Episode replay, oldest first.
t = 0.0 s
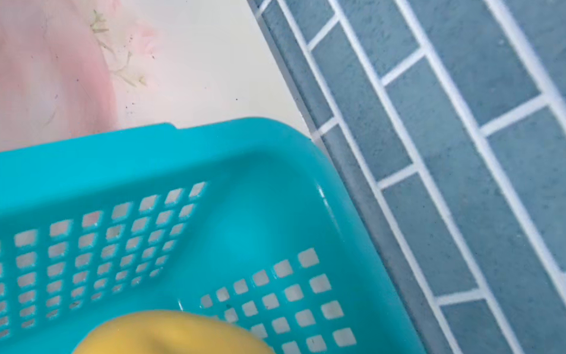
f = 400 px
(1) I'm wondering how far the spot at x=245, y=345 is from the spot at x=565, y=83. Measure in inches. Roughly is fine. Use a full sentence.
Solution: The spot at x=565, y=83 and the spot at x=245, y=345 are 10 in apart.
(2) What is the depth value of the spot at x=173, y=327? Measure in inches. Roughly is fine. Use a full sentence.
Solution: From the look of it, the spot at x=173, y=327 is 3 in from the camera.
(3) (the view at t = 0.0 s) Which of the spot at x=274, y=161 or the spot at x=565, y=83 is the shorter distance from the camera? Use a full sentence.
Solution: In the comparison between the spot at x=274, y=161 and the spot at x=565, y=83, the closer to the camera is the spot at x=274, y=161.
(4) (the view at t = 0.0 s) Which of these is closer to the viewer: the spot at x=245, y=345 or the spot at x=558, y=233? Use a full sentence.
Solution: When the spot at x=245, y=345 and the spot at x=558, y=233 are compared by distance to the camera, the closer is the spot at x=245, y=345.
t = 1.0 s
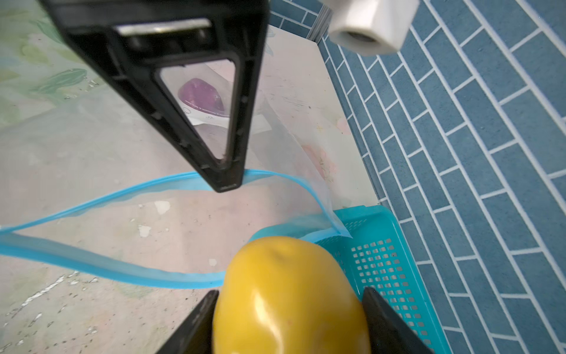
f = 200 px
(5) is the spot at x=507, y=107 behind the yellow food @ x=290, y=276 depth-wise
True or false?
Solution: true
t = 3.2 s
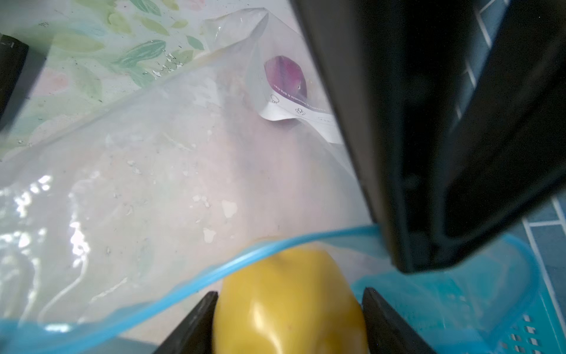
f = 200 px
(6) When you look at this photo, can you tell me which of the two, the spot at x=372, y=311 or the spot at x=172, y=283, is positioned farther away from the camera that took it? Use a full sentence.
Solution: For the spot at x=372, y=311 versus the spot at x=172, y=283, the deeper object is the spot at x=172, y=283.
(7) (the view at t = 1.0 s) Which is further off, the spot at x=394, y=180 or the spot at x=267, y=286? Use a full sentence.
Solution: Of the pair the spot at x=394, y=180 and the spot at x=267, y=286, the one farther out is the spot at x=394, y=180.
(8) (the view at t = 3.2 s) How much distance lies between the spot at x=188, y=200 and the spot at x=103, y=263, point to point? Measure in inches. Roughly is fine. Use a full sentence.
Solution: Between the spot at x=188, y=200 and the spot at x=103, y=263, the distance is 3 in.
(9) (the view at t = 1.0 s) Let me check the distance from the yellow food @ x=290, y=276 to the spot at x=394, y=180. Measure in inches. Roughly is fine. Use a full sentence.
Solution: The distance separating the yellow food @ x=290, y=276 and the spot at x=394, y=180 is roughly 20 in.
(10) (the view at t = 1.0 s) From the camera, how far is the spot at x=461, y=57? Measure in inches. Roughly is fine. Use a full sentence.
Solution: Along the camera's viewing axis, the spot at x=461, y=57 is 15 in out.
